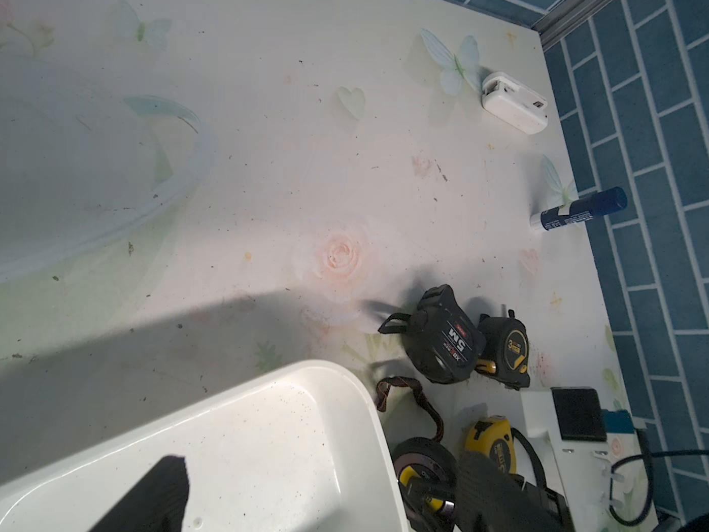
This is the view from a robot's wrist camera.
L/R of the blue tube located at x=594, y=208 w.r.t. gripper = right
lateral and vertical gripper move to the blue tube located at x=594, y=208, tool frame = right 12.4 inches / down 1.3 inches
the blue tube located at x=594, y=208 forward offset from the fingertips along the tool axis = 12.3 inches
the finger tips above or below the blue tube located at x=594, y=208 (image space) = below
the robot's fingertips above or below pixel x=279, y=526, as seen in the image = above
